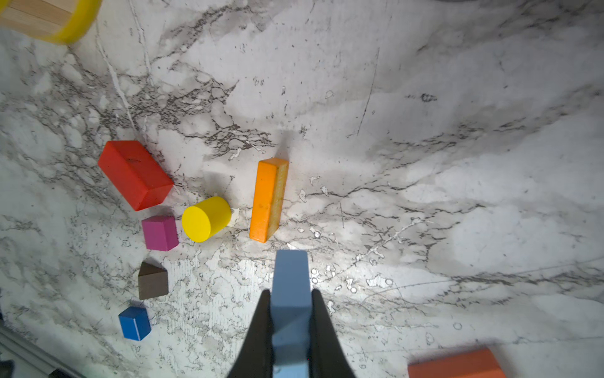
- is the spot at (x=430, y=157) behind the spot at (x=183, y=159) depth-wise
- No.
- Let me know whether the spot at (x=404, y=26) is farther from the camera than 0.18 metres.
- No.
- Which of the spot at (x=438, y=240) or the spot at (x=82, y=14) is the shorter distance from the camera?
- The spot at (x=438, y=240).
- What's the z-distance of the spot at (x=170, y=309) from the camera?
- Approx. 0.250 metres.
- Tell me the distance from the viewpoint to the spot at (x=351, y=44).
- Approx. 0.144 metres.
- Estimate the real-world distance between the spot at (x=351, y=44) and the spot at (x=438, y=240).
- Approx. 0.141 metres.
